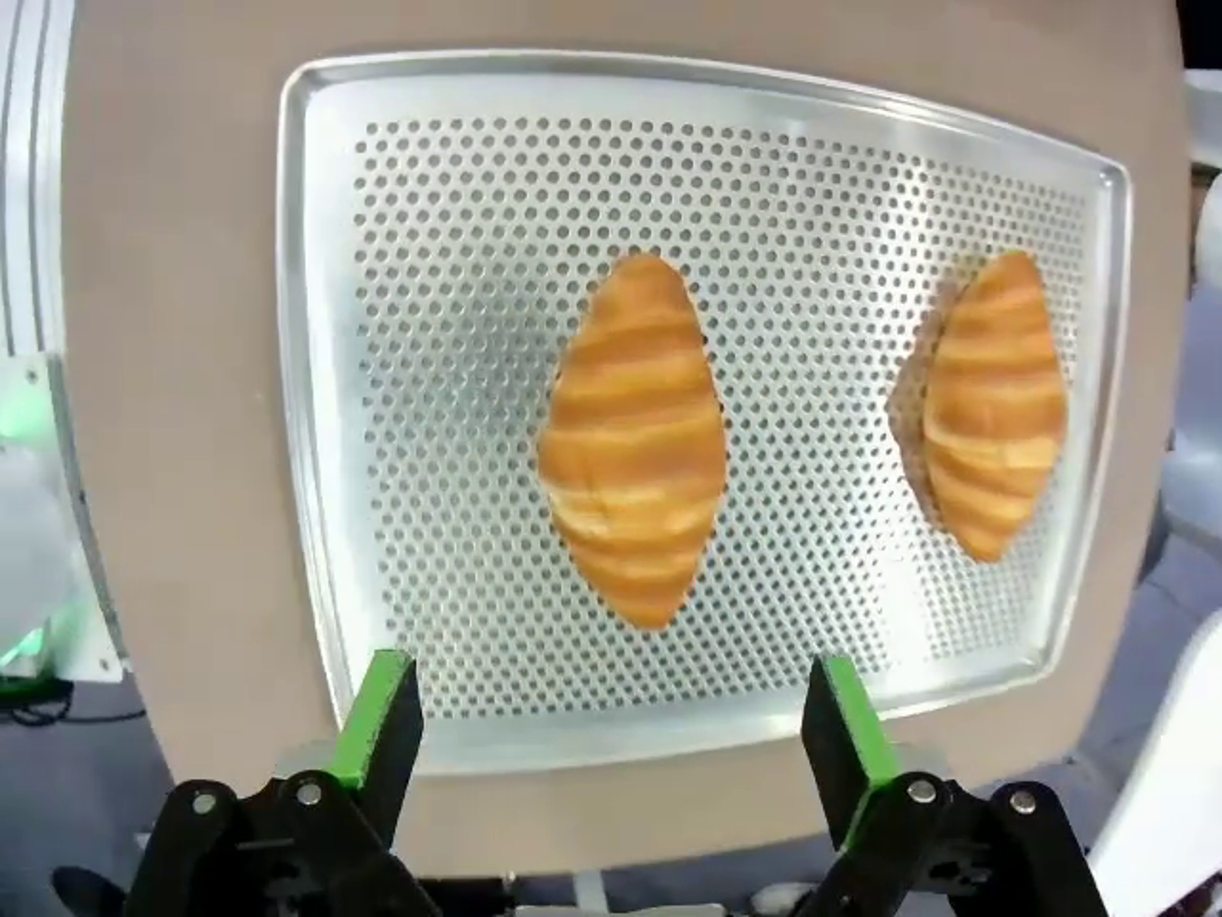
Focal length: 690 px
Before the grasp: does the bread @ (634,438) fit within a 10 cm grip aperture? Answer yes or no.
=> yes
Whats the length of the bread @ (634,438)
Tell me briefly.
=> Estimated 12 cm.
